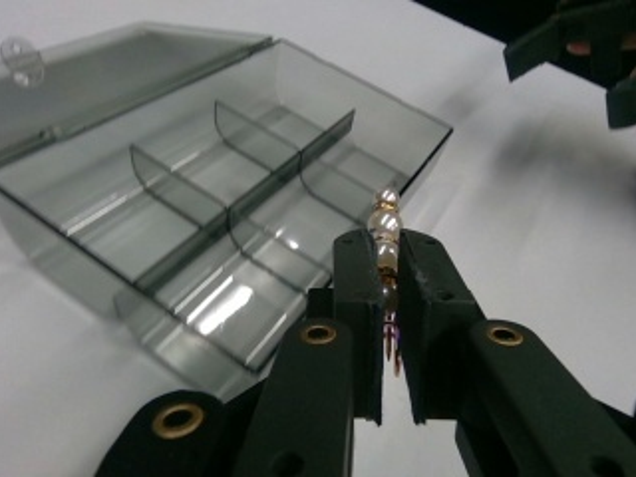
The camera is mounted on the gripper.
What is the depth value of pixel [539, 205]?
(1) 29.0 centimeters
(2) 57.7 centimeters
1
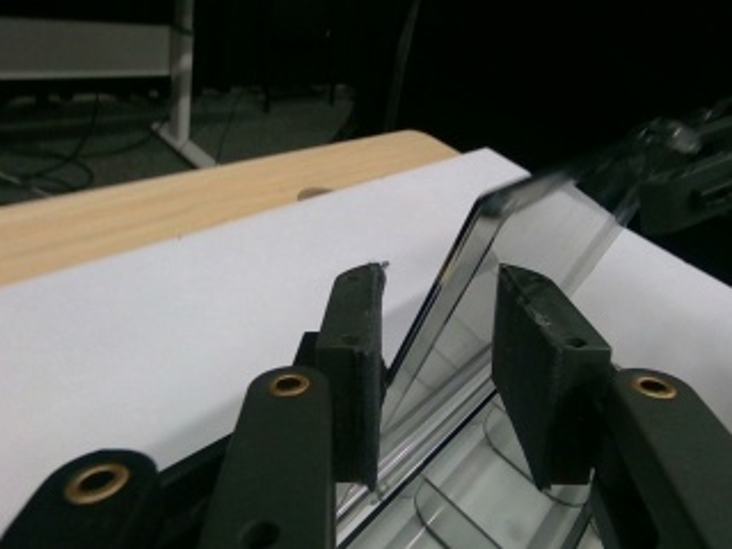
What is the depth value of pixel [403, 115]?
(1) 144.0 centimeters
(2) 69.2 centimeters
1
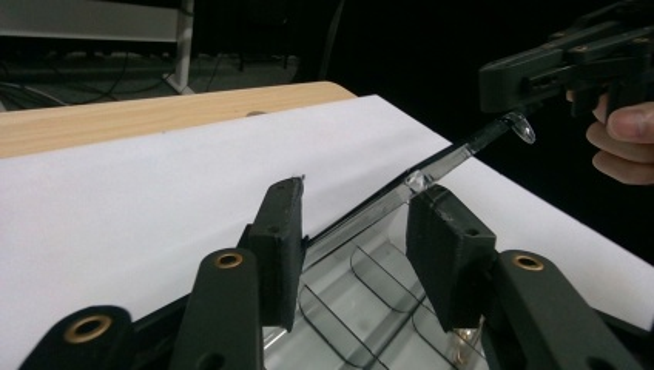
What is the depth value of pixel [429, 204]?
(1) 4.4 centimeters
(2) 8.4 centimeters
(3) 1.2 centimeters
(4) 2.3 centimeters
2
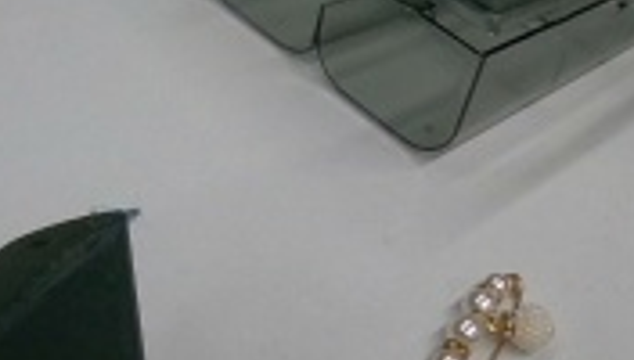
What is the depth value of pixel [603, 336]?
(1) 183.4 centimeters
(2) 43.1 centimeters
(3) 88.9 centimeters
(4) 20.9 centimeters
4
